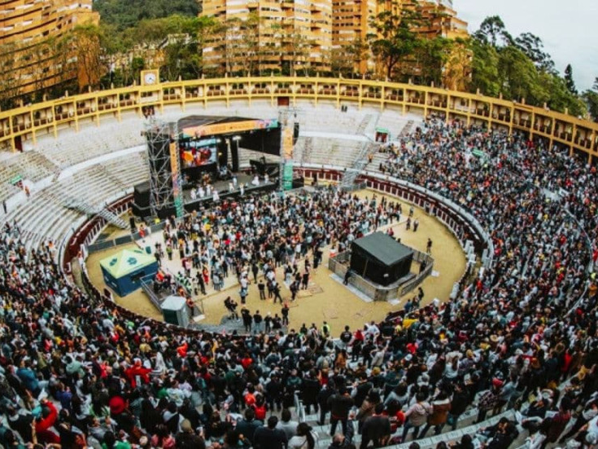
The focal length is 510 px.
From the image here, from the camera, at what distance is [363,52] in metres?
76.9

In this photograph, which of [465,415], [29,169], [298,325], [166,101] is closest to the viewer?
[465,415]

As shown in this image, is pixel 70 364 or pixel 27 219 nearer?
pixel 70 364

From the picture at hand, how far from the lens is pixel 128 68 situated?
6634 cm

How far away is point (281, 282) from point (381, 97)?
106 ft

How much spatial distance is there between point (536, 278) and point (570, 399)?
11715 mm

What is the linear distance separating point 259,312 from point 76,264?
1185 centimetres

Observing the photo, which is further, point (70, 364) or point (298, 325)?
point (298, 325)

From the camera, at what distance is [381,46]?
6362cm

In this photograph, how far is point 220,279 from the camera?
1003 inches

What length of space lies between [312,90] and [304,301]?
117ft

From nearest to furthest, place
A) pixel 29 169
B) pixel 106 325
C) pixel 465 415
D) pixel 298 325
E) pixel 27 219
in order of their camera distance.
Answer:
pixel 465 415
pixel 106 325
pixel 298 325
pixel 27 219
pixel 29 169

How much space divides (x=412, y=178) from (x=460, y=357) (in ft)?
89.9

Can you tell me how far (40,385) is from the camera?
1245 cm

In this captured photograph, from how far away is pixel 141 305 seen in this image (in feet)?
80.8

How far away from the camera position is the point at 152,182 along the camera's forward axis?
32.6 metres

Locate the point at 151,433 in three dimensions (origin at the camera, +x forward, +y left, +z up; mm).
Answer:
(10785, 3160, -4486)

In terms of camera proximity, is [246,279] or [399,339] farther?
[246,279]

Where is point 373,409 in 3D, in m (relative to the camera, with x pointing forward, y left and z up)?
(10.80, -1.57, -3.93)

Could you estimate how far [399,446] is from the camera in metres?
10.7

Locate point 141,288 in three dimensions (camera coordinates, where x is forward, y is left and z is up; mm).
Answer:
(25829, 8074, -3305)

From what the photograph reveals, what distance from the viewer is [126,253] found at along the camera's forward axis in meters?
25.5

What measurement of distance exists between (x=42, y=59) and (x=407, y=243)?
179 feet
